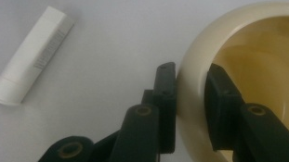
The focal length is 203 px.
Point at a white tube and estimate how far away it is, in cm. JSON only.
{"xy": [31, 55], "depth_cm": 16.9}
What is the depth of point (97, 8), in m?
0.202
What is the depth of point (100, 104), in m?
0.186
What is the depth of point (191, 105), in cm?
8.2
